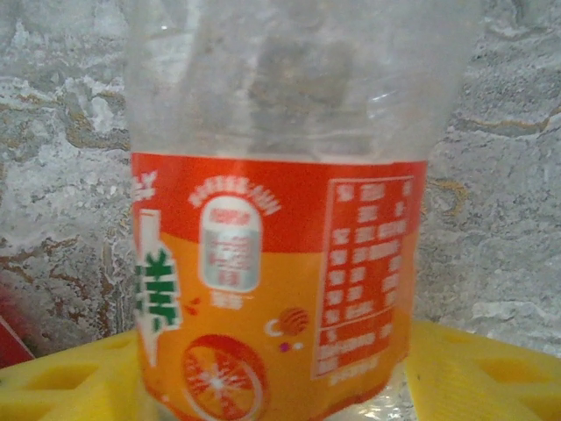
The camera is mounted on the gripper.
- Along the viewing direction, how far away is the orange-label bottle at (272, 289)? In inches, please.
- Approximately 2.0 in
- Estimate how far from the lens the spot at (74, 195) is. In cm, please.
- Approximately 11.0 cm
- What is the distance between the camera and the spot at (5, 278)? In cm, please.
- Approximately 11.6 cm
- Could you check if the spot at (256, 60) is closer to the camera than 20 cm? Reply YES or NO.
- YES
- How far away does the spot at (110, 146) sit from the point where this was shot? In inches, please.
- Approximately 4.2 in
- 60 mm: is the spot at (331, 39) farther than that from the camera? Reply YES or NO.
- YES
